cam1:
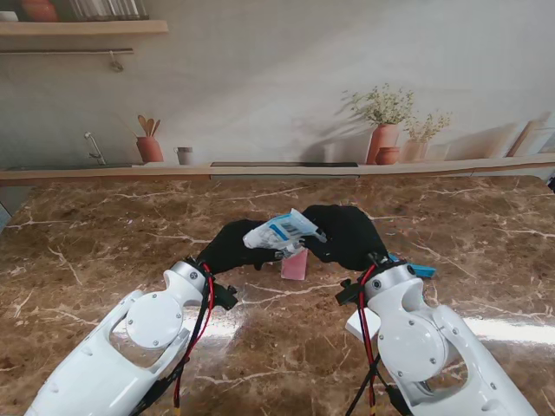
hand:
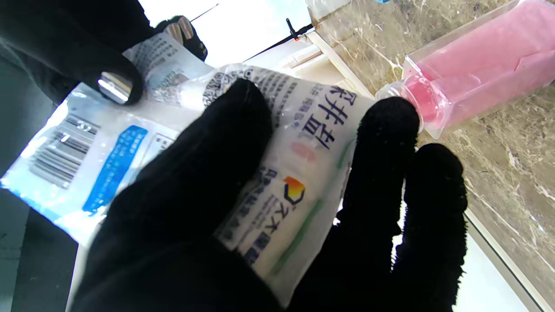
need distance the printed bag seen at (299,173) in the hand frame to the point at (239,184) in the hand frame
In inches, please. 0.8 inches
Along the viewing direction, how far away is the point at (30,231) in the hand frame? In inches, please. 79.3 inches
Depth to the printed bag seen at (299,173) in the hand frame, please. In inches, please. 3.1 inches
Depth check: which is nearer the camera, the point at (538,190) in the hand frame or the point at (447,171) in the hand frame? The point at (447,171) in the hand frame
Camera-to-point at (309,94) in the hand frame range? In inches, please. 3.4 inches
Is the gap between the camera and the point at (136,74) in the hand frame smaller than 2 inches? Nope
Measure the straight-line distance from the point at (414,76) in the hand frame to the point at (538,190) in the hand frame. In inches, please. 8.6 inches
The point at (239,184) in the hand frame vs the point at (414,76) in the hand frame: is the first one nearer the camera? Yep
